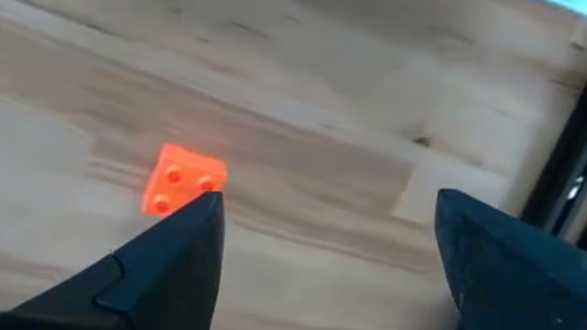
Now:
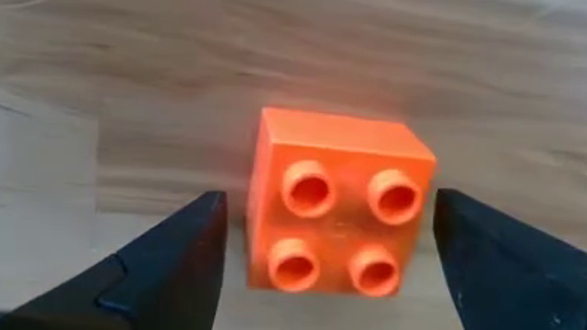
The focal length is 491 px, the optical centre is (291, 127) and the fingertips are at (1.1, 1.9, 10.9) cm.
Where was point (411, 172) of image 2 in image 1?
[214, 178]
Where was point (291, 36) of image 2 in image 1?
[183, 117]
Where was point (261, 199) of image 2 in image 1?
[155, 178]
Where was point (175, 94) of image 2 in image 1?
[132, 132]
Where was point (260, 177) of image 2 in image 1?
[157, 169]
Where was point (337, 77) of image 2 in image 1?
[198, 136]
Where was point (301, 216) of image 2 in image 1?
[168, 185]
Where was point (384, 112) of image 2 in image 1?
[214, 154]
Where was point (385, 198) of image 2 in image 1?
[202, 184]
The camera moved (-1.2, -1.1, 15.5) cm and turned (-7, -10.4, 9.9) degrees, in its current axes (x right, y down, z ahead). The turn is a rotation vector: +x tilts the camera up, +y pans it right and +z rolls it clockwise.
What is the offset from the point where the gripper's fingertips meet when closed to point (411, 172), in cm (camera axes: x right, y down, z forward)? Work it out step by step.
In image 1: (214, 178)
Lens distortion: small
Without the rotation = (214, 178) rotated by (7, 10.4, -9.9) degrees = (308, 122)
Shift in x = 308 − 411 = -103 px
Pixels from centre = 308 − 291 = 17 px
Depth = (focal length × move right − pixels from centre × move ahead) / shift = (491 × (-1.2) − 17 × 15.5) / (-103) = (-589.2 − 263.5) / (-103) = -852.7 / (-103) = 8.3 cm
Right of the camera = (x − centre x) × depth / focal length = (411 − 291) × 8.3 / 491 = 2.0 cm
Down from the camera = (y − centre y) × depth / focal length = (172 − 127) × 8.3 / 491 = 0.8 cm
Offset = (right, down, depth) − fingertips = (2.0, 0.8, 8.3) − (1.1, 1.9, 10.9) = (0.9, -1.1, -2.6) cm
If I closed now, would that point be between the fingertips? no
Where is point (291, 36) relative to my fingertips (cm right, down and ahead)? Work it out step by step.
In image 1: (183, 117)
Lens distortion: small
Without the rotation = (183, 117) rotated by (7, 10.4, -9.9) degrees = (268, 69)
Shift in y = 69 − 36 = 33 px
Pixels from centre = 69 − 127 = -58 px
Depth = (focal length × move down − pixels from centre × move ahead) / shift = (491 × (-1.1) − (-58) × 15.5) / 33 = (-540.1 − (-899)) / 33 = 358.9 / 33 = 10.9 cm
Right of the camera = (x − centre x) × depth / focal length = (291 − 291) × 10.9 / 491 = 0.0 cm
Down from the camera = (y − centre y) × depth / focal length = (36 − 127) × 10.9 / 491 = -2.0 cm
Offset = (right, down, depth) − fingertips = (0.0, -2.0, 10.9) − (1.1, 1.9, 10.9) = (-1.1, -3.9, 0.0) cm
If I closed now, would that point be between the fingertips? no
